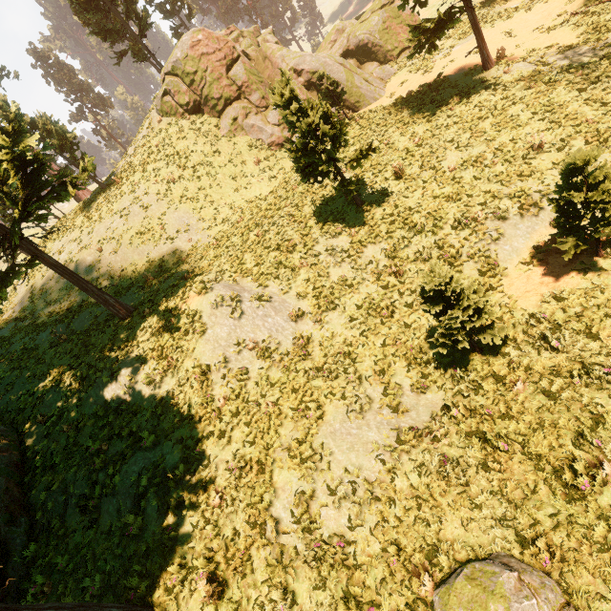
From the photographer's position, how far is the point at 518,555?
17.5ft

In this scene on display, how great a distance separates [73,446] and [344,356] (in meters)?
10.9

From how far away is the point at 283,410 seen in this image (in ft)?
31.7

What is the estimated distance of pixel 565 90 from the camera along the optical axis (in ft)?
44.7

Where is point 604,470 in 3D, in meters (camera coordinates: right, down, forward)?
(5.46, 3.00, 5.57)

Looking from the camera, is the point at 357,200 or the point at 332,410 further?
the point at 357,200

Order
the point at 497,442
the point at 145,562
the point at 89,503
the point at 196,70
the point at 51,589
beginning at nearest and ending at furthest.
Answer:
1. the point at 497,442
2. the point at 145,562
3. the point at 51,589
4. the point at 89,503
5. the point at 196,70

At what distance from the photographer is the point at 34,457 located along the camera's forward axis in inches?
472

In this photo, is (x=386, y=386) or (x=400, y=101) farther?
(x=400, y=101)

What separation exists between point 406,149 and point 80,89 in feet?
225

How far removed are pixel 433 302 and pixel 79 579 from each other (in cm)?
1230

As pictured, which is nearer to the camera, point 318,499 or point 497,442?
point 497,442

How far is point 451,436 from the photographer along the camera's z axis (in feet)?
24.5

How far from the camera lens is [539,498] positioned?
5.77 meters

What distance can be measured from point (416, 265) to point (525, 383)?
5.78m

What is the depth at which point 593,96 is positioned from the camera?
12719 millimetres

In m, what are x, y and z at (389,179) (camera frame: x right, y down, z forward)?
(4.24, -6.35, 15.34)

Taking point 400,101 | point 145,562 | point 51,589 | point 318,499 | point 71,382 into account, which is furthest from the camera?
point 400,101

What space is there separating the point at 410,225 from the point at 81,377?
618 inches

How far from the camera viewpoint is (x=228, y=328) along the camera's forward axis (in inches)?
485

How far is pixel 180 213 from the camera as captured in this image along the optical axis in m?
22.7

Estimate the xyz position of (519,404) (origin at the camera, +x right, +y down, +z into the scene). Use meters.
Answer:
(5.01, 2.31, 7.14)

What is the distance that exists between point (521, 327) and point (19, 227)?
18.9m
